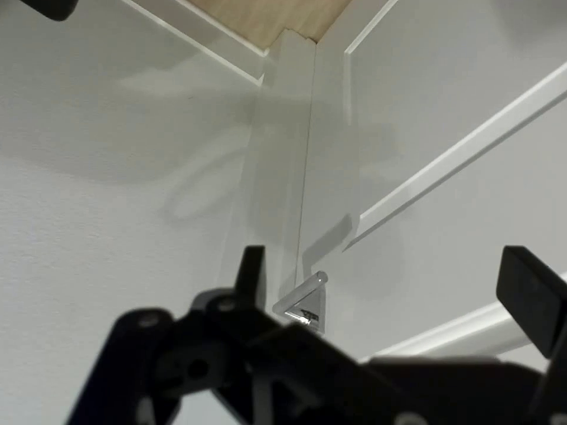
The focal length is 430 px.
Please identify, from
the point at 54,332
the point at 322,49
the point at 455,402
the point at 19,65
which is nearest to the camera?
the point at 455,402

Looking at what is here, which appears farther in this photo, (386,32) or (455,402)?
(386,32)

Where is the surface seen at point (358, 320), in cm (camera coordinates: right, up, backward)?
(10.4, -14.9, -59.4)

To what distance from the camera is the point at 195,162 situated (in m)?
0.975

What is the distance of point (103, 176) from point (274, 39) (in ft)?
2.585

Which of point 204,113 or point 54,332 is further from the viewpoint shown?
point 204,113

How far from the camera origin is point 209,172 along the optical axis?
0.981 meters

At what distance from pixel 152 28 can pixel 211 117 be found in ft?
1.002

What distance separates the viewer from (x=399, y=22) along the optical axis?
2.902 feet

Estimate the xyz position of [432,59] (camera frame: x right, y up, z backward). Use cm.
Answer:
(24.8, 25.5, -71.2)

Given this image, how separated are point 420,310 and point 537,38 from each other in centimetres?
36.9

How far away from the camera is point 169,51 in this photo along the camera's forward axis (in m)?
1.138

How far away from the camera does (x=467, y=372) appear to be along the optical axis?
0.297 feet

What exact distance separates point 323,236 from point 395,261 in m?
0.203

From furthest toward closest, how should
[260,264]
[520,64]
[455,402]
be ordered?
[520,64] → [260,264] → [455,402]

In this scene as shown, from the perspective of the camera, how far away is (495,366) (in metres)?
0.092

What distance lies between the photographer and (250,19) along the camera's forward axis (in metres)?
1.334

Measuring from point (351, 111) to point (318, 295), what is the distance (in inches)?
15.96

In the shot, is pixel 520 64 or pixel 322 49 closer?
pixel 520 64

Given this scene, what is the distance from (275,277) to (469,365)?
2.217ft

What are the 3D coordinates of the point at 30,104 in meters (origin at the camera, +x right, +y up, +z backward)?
(-0.471, 0.201, -0.828)

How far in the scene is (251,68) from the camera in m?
1.337

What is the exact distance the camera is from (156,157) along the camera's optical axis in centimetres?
92.2
